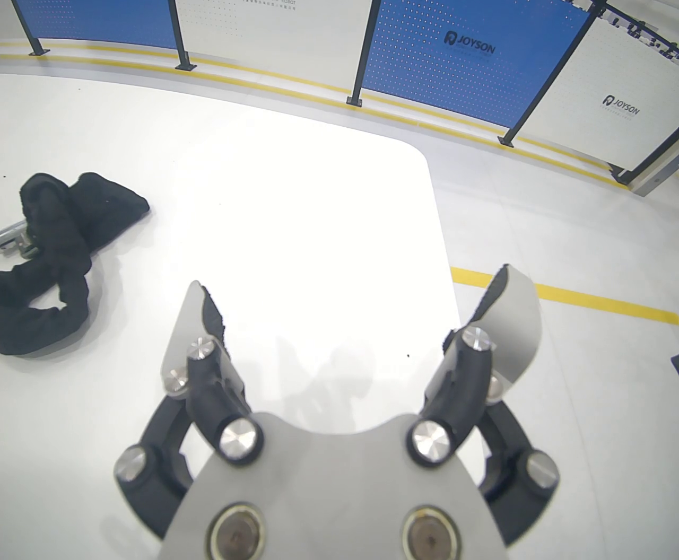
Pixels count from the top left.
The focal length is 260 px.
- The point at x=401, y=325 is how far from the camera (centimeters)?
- 24.2 centimeters from the camera.
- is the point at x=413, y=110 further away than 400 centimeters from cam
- No
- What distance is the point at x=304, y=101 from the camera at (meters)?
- 2.077 meters.
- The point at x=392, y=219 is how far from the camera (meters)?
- Roughly 0.319 meters from the viewpoint.
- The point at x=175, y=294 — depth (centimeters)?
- The point at x=175, y=294 sits about 21.5 centimeters away.
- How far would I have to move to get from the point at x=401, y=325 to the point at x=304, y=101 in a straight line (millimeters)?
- Roughly 2380 millimeters in a straight line.
